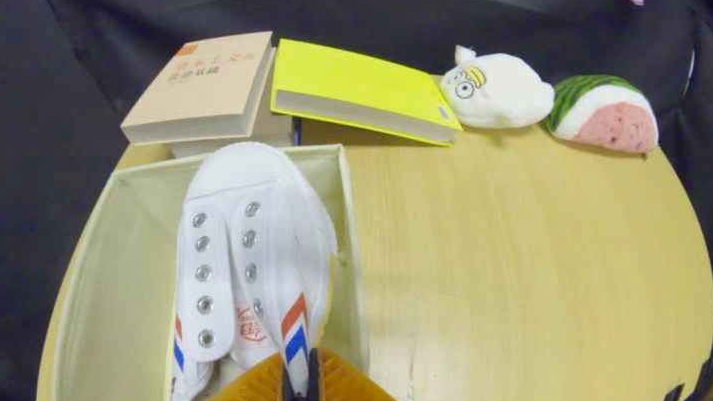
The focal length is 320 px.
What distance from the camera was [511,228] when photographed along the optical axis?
0.375m

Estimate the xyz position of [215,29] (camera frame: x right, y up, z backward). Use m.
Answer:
(-0.277, 0.427, -0.544)

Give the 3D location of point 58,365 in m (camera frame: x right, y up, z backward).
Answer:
(-0.178, -0.116, -0.104)

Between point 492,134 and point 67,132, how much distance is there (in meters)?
0.897

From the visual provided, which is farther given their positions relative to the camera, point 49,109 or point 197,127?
point 49,109

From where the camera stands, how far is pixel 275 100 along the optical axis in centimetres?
35.0

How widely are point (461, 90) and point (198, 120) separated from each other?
0.375 meters

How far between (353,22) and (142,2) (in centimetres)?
46.3

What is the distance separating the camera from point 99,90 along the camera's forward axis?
1.903 ft

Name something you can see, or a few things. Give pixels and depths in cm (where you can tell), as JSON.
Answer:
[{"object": "yellow book", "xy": [359, 90], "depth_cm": 39.3}, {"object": "light wooden table", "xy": [534, 282], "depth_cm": 32.3}, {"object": "white plush toy", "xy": [499, 90], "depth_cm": 41.8}, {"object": "open cream fabric storage box", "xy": [109, 302], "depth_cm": 17.4}, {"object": "white shoe", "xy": [252, 252]}, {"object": "tan book", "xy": [199, 92], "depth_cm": 33.8}]

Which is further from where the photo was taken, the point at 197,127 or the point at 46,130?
the point at 46,130

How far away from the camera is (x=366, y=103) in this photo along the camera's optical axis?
378 mm

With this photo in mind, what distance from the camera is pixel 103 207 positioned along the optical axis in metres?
0.180

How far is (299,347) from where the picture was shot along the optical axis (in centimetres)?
11.7

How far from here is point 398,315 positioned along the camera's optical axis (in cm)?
30.4

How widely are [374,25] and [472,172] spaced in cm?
40.7

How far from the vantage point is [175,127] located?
314 millimetres

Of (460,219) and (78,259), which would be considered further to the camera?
(460,219)
